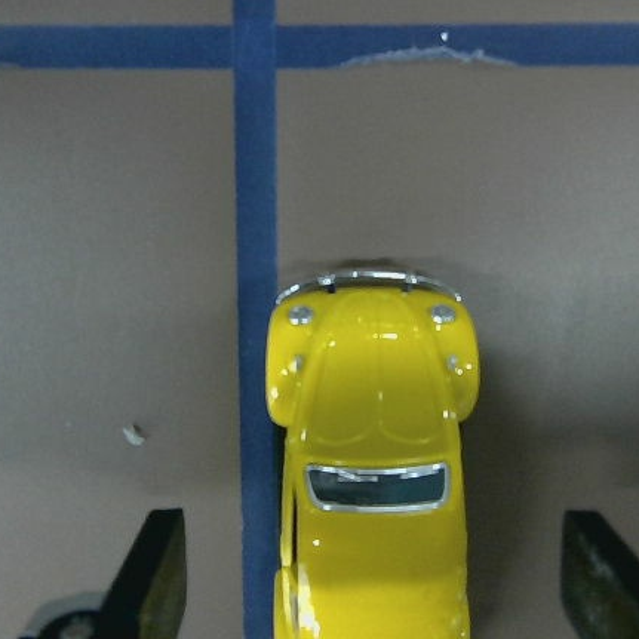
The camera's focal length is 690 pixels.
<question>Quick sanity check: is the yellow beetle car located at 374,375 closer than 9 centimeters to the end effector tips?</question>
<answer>Yes</answer>
